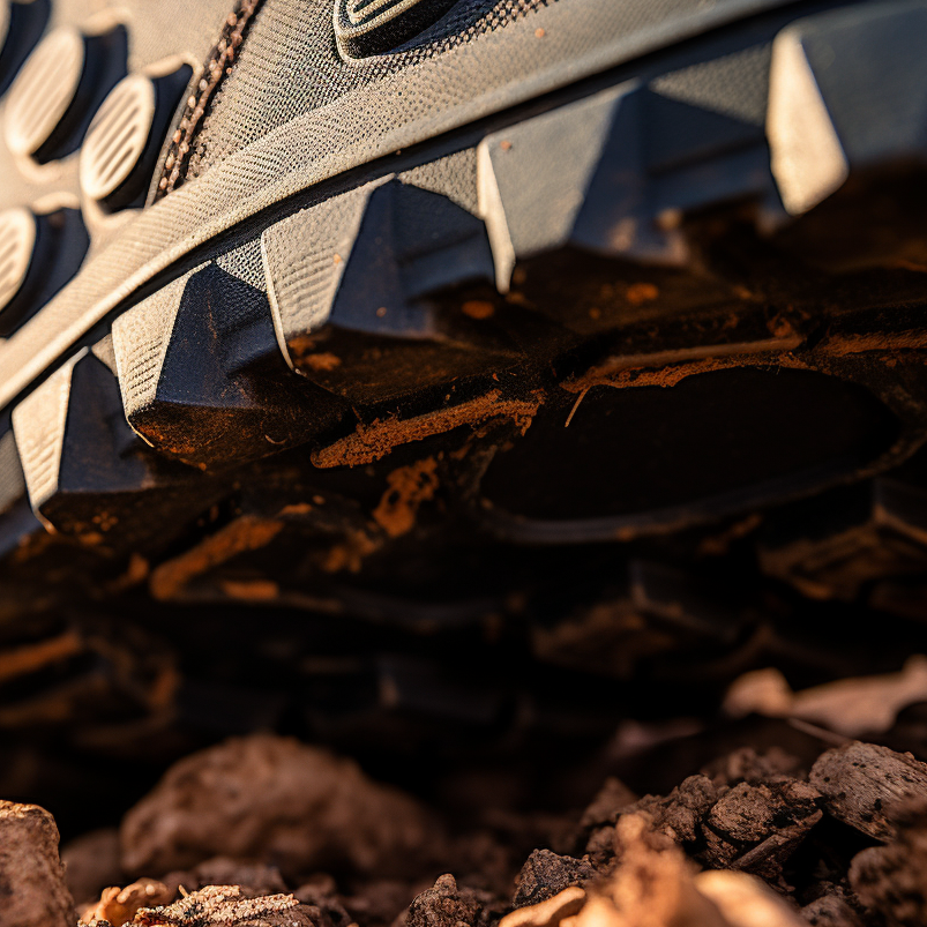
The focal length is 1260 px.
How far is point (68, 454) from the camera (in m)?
0.086
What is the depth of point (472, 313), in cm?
7.4
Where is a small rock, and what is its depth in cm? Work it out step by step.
Position in the image: (276, 812)
Edge pixels: (128, 812), (434, 822)
Size in pixels = √((434 - 128)² + (822 - 812)²) = 306 px
Real size ≈ 2.6 cm
Depth = focal length × real size / size in pixels = 1260 × 2.6 / 306 = 10.7 cm
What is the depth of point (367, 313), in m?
0.073
